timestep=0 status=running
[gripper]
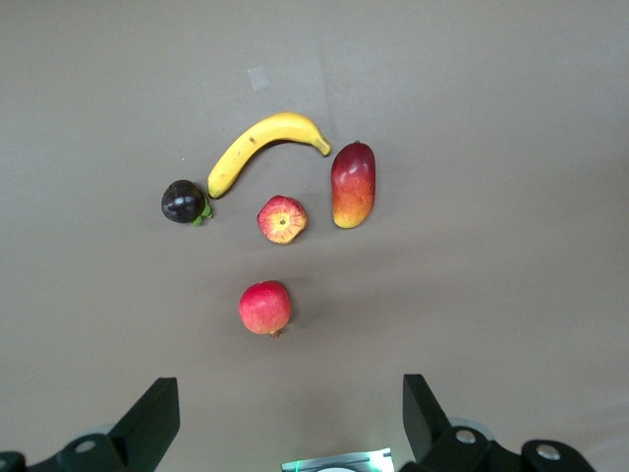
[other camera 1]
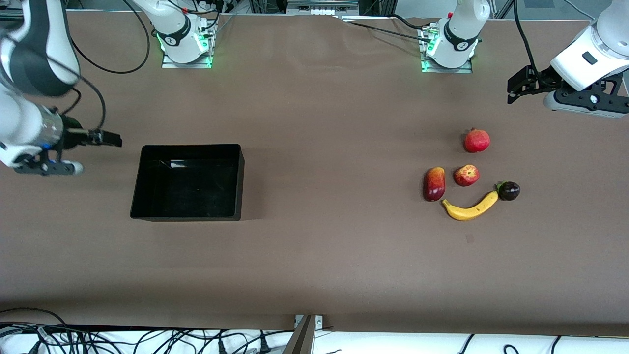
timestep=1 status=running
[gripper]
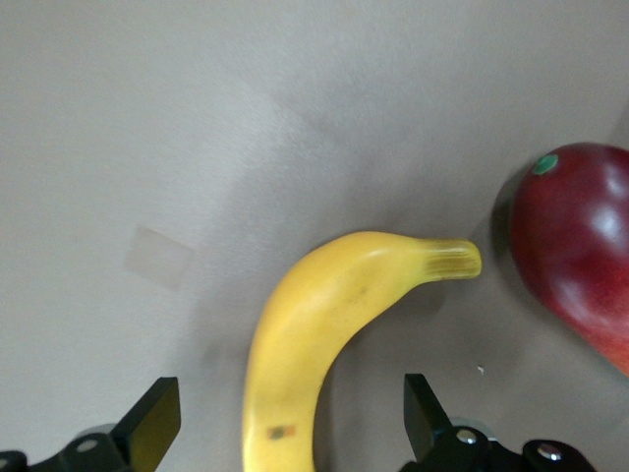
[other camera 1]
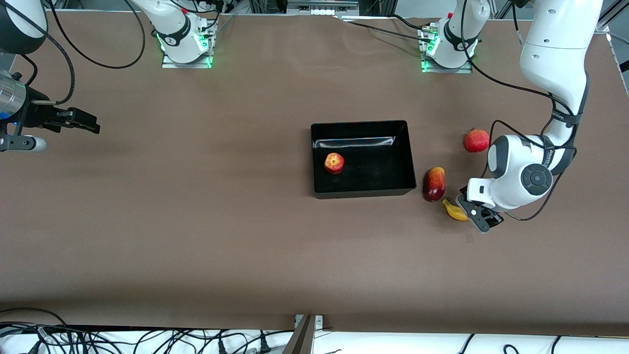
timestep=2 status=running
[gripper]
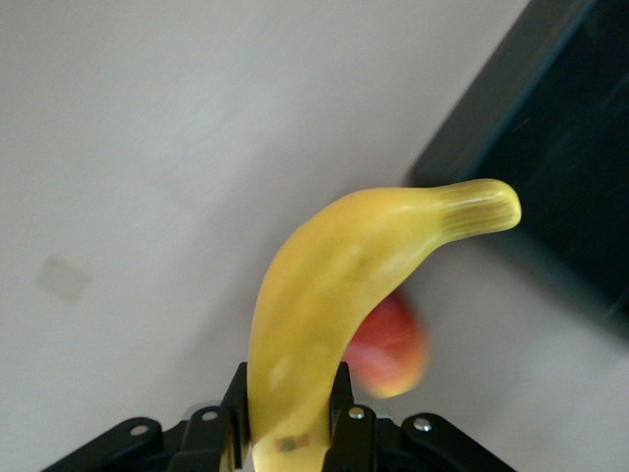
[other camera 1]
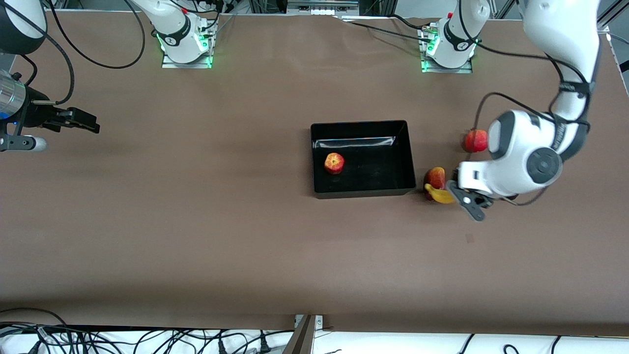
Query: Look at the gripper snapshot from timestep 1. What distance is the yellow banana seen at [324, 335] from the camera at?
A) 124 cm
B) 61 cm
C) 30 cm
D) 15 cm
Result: D
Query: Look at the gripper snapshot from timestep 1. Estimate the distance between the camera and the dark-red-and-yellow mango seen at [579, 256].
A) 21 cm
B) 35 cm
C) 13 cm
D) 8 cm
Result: C
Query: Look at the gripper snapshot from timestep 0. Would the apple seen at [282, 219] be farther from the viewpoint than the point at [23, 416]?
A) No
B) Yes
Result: A
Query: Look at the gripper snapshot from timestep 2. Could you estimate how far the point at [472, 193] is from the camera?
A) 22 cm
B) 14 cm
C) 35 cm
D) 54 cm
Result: B
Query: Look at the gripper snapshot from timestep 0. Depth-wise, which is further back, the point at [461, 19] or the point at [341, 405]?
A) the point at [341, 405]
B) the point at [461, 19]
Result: A
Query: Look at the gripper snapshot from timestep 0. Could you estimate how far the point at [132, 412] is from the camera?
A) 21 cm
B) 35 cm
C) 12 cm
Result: C
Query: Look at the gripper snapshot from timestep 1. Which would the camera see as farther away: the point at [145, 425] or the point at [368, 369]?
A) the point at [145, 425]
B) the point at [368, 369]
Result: B
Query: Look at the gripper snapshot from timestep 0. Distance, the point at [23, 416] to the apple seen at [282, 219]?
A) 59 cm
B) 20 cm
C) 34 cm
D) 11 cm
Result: A
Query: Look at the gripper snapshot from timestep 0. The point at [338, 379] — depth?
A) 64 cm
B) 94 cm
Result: A
